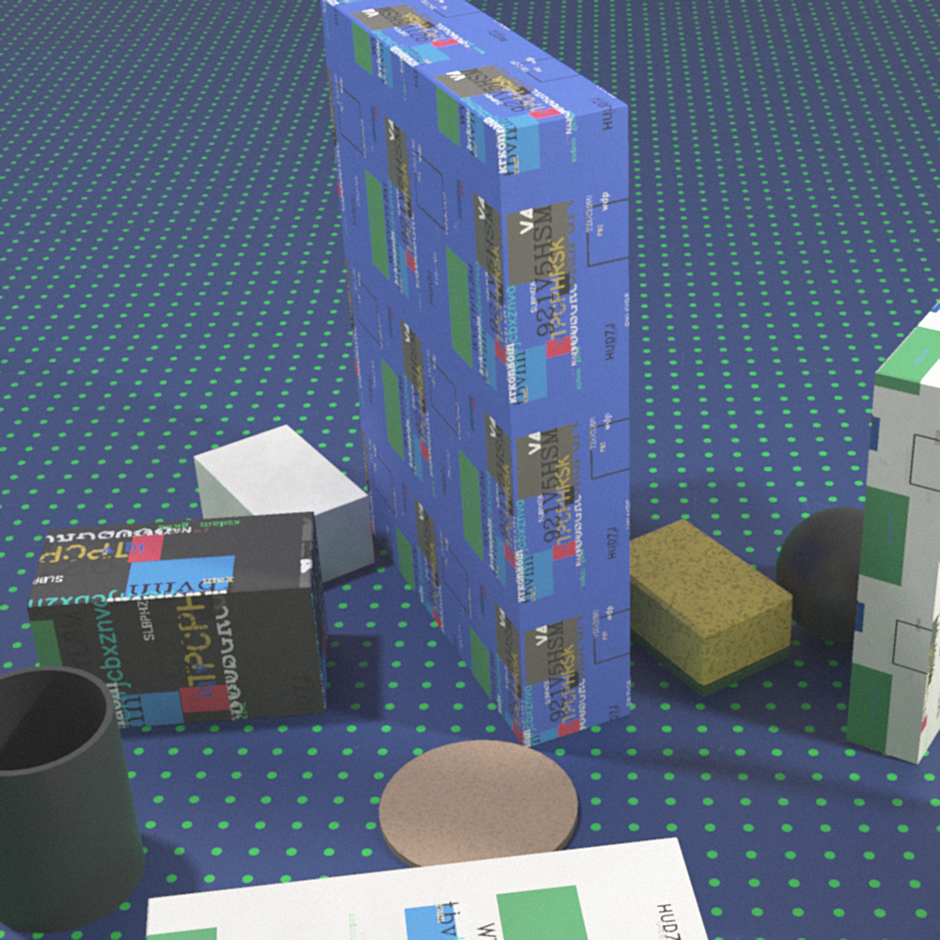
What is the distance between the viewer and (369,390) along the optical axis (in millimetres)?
906

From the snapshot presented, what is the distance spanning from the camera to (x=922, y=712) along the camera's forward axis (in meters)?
0.772

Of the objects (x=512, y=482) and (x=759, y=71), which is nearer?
(x=512, y=482)

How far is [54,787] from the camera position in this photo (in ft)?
2.265

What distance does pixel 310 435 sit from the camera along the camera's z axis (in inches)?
42.10

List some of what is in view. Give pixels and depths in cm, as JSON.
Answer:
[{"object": "box", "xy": [492, 344], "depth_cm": 71.8}]

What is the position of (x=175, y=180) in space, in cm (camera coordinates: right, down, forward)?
(-24.3, -23.9, 143.9)

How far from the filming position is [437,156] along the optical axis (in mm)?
723

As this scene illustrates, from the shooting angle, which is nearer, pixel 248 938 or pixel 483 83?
pixel 248 938

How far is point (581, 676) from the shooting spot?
804mm

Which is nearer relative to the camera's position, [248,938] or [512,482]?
[248,938]

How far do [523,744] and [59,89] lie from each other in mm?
1052

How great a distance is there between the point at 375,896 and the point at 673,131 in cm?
97.5

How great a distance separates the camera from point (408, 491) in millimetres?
886

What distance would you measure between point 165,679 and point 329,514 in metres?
0.138

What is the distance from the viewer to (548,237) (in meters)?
0.685

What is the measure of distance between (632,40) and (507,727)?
1.024 m

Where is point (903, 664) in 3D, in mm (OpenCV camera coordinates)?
(190, 85, 765)
